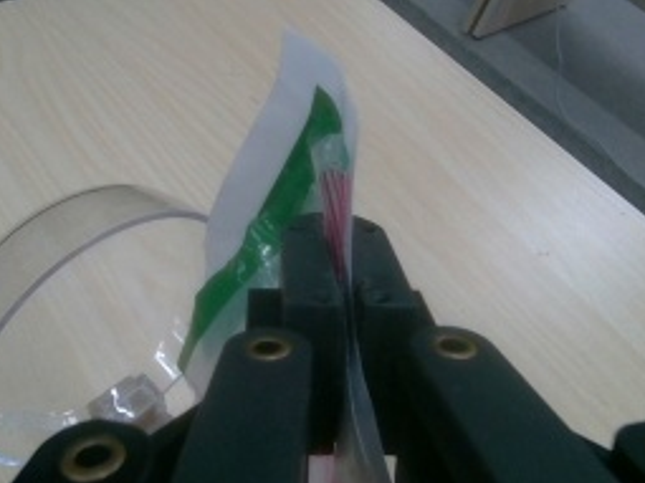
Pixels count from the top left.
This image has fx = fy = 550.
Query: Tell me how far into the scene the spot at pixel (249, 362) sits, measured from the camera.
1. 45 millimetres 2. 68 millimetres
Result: 2
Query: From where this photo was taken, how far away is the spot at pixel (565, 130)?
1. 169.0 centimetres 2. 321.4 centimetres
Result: 1
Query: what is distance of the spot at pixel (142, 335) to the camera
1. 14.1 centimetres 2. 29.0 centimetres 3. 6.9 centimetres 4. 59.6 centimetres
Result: 2
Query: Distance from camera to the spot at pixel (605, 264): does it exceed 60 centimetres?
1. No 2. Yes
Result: 1
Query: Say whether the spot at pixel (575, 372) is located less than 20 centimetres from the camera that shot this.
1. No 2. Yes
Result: 1
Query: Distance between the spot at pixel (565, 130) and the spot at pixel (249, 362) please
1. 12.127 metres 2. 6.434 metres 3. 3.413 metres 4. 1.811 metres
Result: 4
